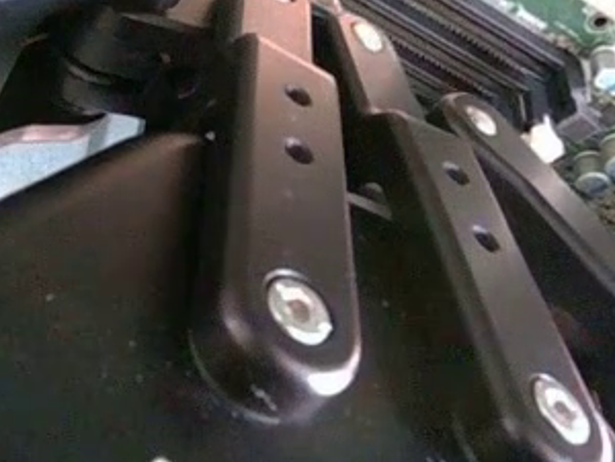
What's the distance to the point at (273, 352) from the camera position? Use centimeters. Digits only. 6.7
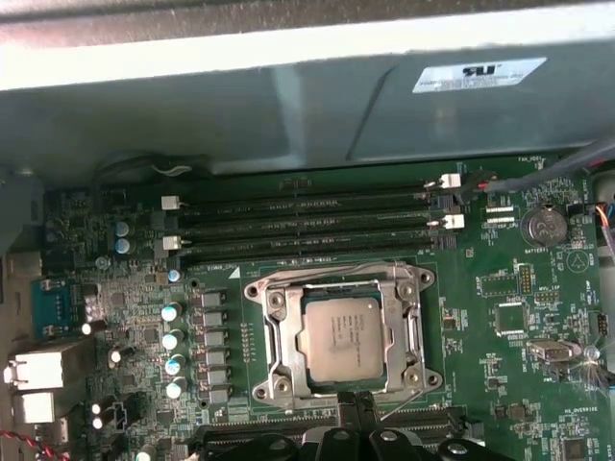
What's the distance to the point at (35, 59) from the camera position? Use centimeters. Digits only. 6.0
